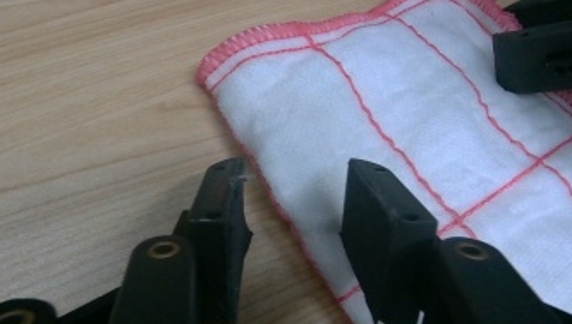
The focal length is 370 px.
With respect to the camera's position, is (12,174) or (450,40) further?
(450,40)

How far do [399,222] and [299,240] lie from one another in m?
0.041

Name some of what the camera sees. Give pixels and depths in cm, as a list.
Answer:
- wooden worktop (43, 102): 11.5 cm
- white red-gridded cloth (432, 117): 13.1 cm

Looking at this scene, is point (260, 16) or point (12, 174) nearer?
point (12, 174)

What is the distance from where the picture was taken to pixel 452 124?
13.1 centimetres

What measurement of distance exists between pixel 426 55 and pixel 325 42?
0.040 m

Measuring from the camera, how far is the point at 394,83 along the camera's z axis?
0.444 feet

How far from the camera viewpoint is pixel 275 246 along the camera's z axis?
10.9cm

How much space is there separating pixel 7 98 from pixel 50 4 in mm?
45

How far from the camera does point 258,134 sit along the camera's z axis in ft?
0.379

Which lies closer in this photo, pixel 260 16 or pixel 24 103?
pixel 24 103

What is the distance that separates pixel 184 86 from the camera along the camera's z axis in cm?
13.0

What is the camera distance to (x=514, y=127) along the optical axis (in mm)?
141

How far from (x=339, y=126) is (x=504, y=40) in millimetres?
76

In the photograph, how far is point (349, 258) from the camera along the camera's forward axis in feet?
0.293

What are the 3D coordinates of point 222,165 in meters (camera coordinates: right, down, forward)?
(-0.016, 0.001, 0.093)

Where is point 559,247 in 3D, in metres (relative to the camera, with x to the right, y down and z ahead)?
(0.083, 0.026, 0.118)

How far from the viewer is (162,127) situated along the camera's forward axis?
0.120 metres
